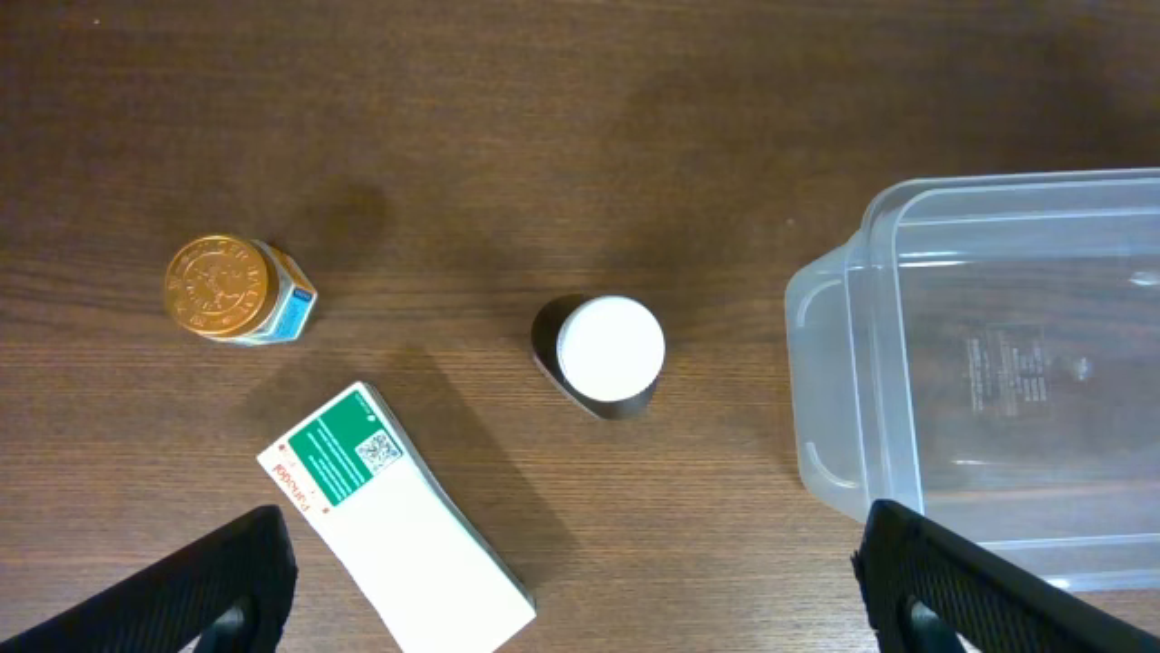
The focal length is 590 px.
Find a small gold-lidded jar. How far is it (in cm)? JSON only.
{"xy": [240, 291], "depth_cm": 21.9}
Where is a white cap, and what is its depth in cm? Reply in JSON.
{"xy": [609, 343], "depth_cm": 16.3}
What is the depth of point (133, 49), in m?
0.28
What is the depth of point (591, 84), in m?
0.29
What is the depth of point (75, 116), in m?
0.27
